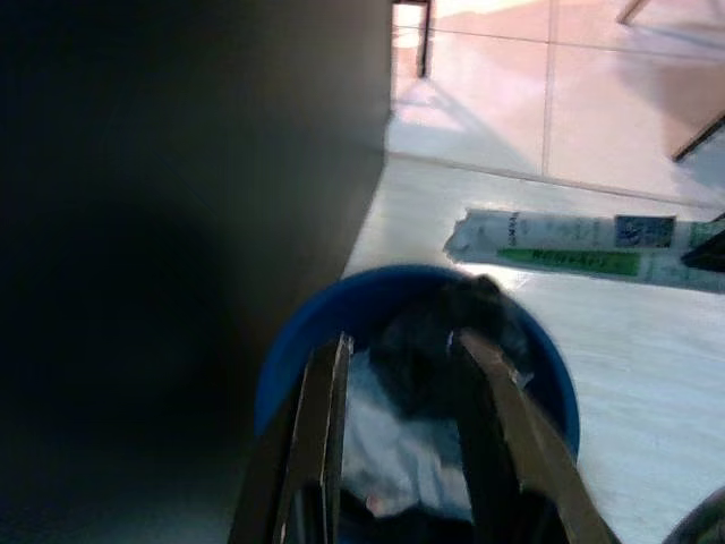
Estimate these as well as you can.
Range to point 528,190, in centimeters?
87.6 centimeters.
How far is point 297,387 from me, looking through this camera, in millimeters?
Close to 88 millimeters.
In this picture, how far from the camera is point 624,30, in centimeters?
The depth is 122.1 centimeters.
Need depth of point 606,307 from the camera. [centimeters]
Close to 74.0 centimeters.
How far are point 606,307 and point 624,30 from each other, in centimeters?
About 90.2 centimeters, straight-line.
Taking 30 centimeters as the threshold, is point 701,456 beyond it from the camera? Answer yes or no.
yes
